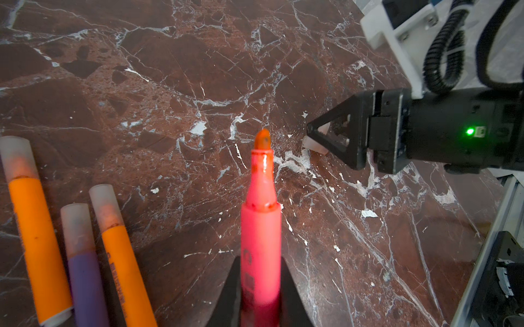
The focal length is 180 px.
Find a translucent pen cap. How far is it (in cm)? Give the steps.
Position in the image: (106, 208)
Edges: (99, 184), (112, 227)
Apparent span = √((112 − 99)² + (227 − 184)²) = 45 px
Physical span ≈ 3.5 cm
Distance from the camera = focal length × physical span ÷ apparent span = 180 × 3.5 ÷ 45 = 14.0 cm
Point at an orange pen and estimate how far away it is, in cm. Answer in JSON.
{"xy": [135, 303], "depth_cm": 13.0}
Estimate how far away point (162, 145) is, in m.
0.19
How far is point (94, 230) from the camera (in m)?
0.15
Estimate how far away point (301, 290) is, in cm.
18.3
